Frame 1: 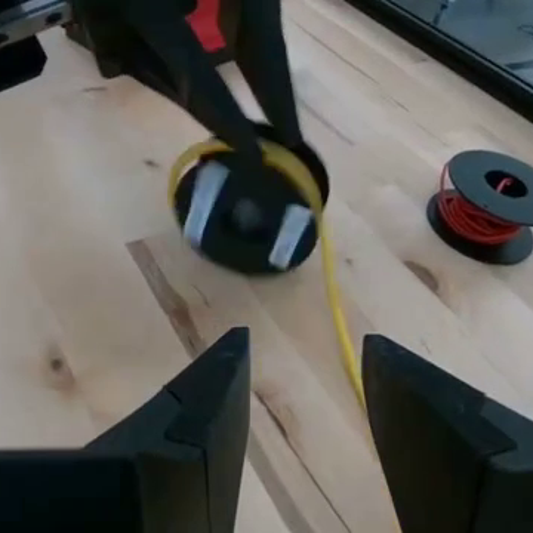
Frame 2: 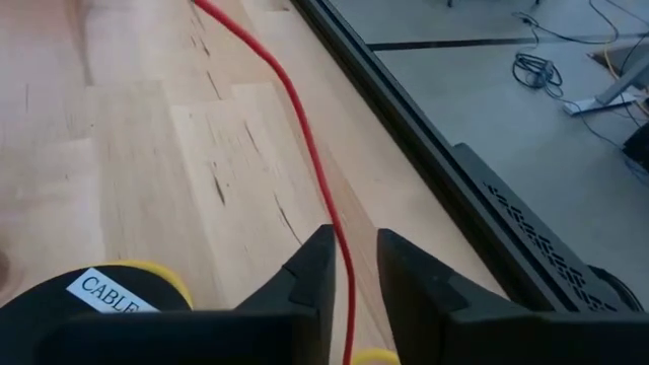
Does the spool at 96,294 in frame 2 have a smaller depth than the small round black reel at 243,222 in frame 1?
yes
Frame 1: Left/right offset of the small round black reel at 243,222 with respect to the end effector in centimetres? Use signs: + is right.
-2.0
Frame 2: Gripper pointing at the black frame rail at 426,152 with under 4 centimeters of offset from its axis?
no
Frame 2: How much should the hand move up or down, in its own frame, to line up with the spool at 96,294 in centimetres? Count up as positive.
-1.5
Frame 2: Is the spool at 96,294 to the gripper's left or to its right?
left
